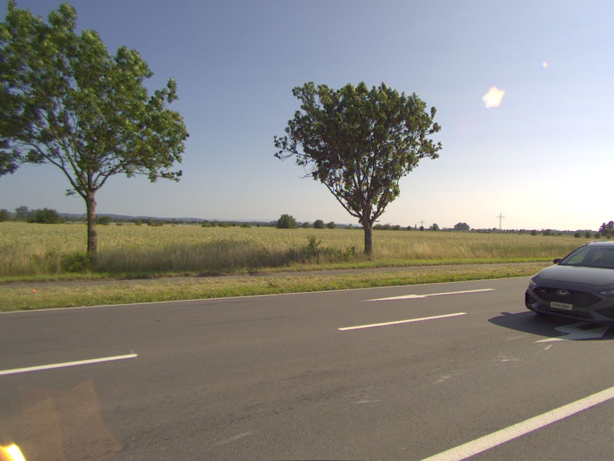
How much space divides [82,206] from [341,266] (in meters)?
11.7

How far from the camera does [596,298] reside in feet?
20.0

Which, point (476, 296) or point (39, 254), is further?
point (39, 254)

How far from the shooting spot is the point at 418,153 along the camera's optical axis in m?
21.8

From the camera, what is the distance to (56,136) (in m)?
15.2

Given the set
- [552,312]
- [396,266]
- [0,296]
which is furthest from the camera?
[396,266]

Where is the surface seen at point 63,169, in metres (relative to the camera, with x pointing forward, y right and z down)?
(15.75, -9.86, -2.37)

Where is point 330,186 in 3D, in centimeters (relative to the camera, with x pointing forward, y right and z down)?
(2203, 138, -246)

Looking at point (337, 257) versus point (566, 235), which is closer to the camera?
point (337, 257)

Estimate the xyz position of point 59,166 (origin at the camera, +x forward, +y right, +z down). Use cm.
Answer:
(1575, -1002, -250)

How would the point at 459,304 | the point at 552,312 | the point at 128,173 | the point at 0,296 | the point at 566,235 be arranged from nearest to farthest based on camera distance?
the point at 552,312 → the point at 459,304 → the point at 0,296 → the point at 128,173 → the point at 566,235

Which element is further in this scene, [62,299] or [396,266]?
[396,266]

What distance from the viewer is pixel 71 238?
2107 cm

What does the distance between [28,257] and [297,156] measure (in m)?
12.8

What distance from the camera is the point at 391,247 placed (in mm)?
26639

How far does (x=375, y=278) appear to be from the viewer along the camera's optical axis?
1274 centimetres

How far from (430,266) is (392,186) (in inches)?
266

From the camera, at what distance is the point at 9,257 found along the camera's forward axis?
1468 centimetres

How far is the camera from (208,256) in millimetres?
18495

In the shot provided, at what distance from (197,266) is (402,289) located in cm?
1029

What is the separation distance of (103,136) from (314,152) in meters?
11.1

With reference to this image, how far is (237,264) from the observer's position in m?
18.3

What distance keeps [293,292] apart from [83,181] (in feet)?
36.8
